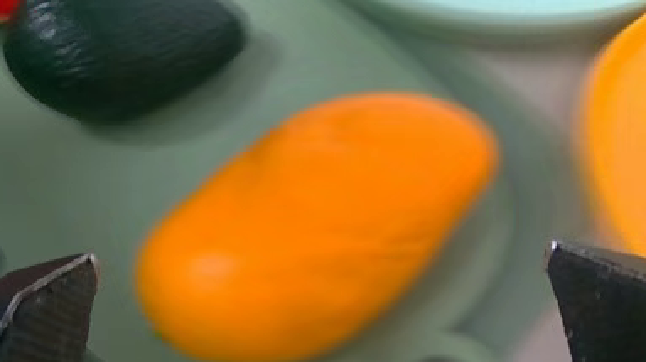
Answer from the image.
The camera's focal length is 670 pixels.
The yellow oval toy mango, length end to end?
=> 11.1 cm
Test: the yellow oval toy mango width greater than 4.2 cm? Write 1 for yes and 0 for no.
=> 1
